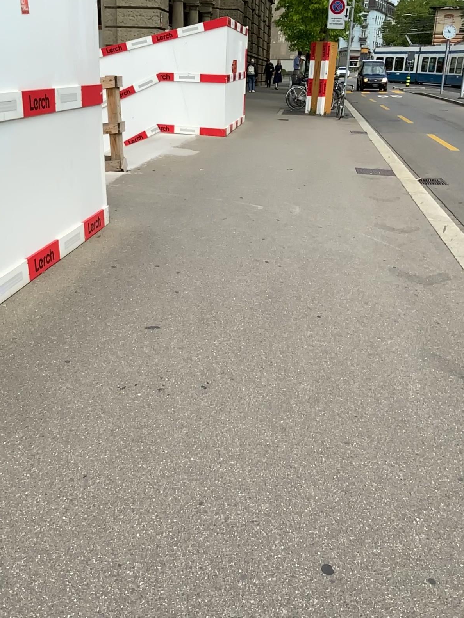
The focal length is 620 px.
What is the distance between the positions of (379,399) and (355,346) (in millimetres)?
533

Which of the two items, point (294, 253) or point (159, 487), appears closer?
point (159, 487)

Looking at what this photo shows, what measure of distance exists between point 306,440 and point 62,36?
327 centimetres

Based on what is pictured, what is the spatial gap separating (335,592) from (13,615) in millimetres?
864

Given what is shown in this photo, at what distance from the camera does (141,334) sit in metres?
3.23

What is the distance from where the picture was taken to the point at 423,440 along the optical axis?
8.15ft

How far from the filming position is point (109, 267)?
422 cm

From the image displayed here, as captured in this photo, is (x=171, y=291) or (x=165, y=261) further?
(x=165, y=261)

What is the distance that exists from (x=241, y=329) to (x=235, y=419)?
897mm

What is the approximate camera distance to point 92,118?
486 centimetres

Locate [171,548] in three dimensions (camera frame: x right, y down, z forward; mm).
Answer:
(-181, 715, 1855)

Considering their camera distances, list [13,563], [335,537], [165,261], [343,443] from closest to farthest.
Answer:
[13,563]
[335,537]
[343,443]
[165,261]

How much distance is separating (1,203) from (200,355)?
4.81ft

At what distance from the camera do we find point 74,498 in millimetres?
2029

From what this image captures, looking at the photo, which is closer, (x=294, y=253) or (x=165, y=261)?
(x=165, y=261)

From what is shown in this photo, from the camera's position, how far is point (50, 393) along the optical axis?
2636 mm

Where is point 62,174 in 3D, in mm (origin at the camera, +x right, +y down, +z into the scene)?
(-1179, -940, 4351)

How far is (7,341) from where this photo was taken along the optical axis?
3087 mm

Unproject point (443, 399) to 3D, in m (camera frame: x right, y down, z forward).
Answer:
(0.95, 0.41, 2.81)

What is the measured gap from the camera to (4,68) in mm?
3386

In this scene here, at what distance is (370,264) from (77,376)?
256cm

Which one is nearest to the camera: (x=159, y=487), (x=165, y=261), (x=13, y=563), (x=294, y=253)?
(x=13, y=563)

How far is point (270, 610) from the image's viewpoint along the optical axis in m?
1.67
